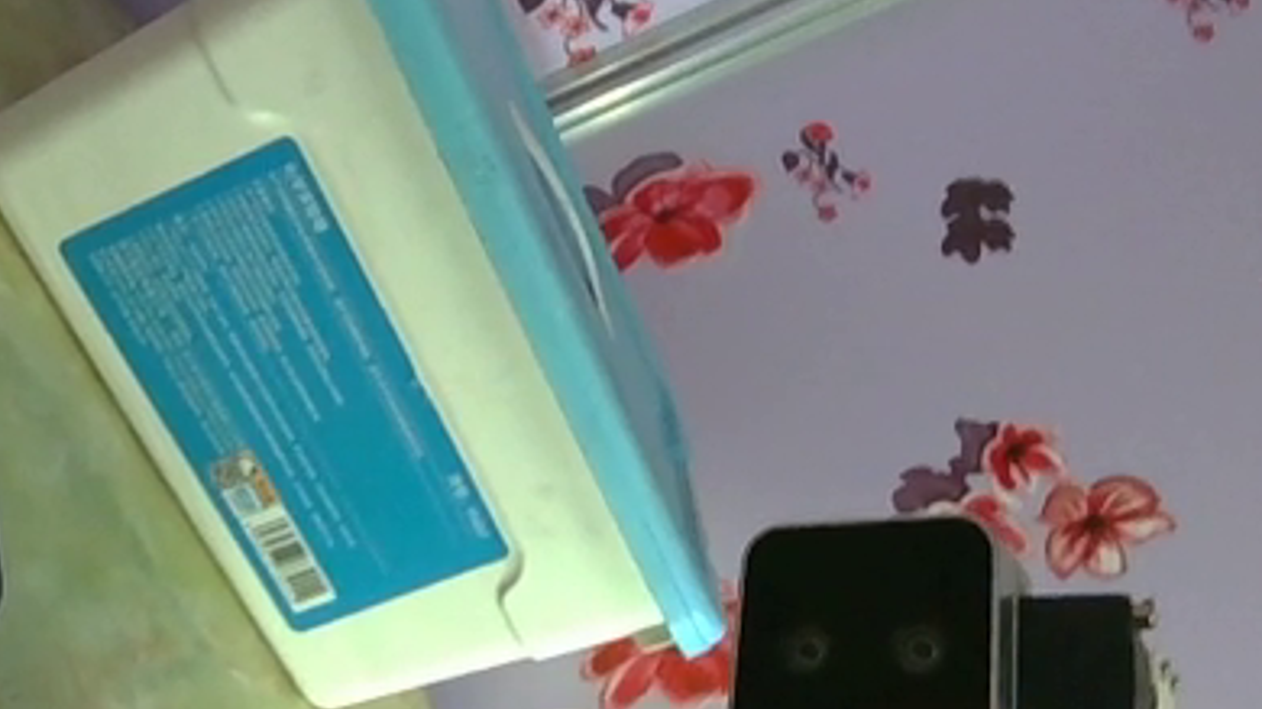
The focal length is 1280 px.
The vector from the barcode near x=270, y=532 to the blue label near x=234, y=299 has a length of 9.8 centimetres.
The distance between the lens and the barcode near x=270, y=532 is 50.8 centimetres.
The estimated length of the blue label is 17.9 centimetres.
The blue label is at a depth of 46.7 centimetres.
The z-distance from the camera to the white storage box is 45.0 centimetres.
